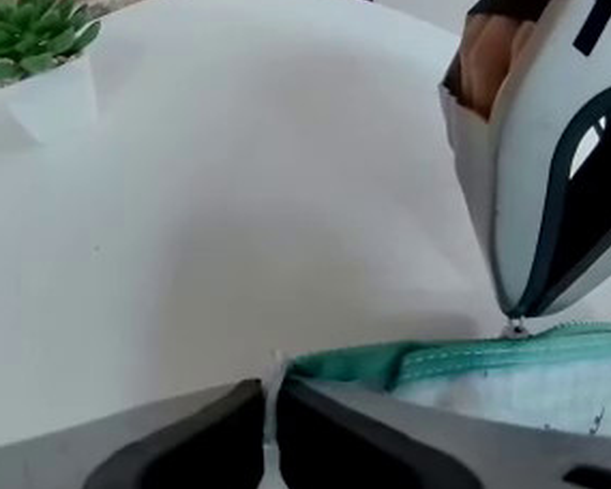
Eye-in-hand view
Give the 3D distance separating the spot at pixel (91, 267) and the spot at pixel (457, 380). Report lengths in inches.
Approximately 6 inches
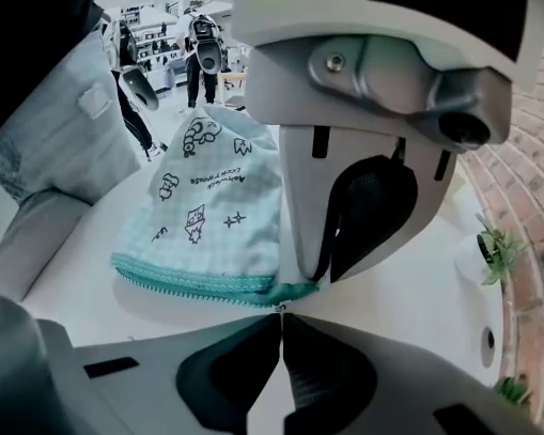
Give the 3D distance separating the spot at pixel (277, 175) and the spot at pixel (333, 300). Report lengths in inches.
Approximately 5 inches
